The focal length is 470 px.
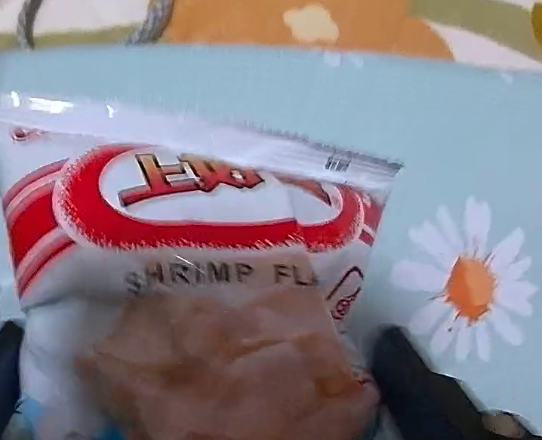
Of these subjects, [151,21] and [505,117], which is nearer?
[505,117]

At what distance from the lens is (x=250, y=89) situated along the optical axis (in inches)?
6.48

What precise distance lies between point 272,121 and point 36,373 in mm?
115

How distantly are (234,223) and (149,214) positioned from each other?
16 millimetres

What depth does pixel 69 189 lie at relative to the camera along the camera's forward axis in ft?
0.279

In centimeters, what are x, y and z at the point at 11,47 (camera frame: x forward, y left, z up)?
(35.3, 23.0, 15.7)

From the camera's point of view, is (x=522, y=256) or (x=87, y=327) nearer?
(x=87, y=327)

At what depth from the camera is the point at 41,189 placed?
0.085 meters

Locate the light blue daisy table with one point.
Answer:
[493, 132]

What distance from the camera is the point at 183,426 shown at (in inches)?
2.87

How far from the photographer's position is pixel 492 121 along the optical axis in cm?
17.6

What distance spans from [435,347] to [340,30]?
315mm

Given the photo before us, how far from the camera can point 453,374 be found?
0.146m

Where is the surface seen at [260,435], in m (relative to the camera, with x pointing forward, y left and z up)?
(0.074, 0.001, -0.037)

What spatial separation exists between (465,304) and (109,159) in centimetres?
12.7

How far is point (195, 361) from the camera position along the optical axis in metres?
0.077

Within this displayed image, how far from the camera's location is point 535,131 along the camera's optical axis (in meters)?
0.178

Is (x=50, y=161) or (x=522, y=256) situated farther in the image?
(x=522, y=256)
